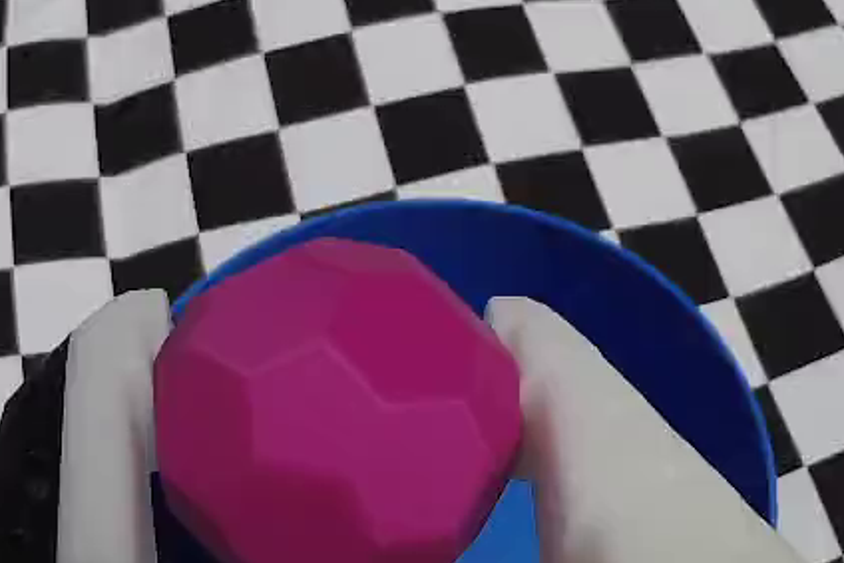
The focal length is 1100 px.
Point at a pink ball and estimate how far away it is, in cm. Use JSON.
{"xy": [337, 412], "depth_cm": 9.2}
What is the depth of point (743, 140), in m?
0.23
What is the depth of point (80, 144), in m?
0.23
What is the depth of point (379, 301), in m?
0.10
